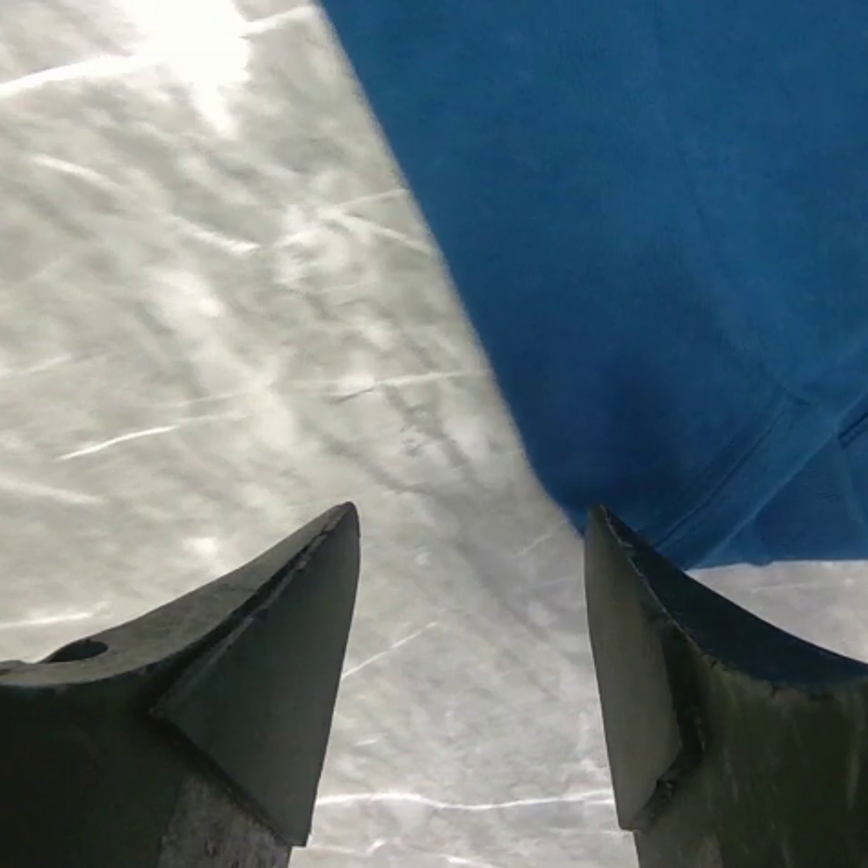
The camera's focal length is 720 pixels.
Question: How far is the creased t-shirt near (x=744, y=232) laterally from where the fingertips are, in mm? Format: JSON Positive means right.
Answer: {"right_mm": 54}

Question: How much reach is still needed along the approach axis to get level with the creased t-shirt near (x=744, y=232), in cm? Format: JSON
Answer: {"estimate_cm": 3.9}

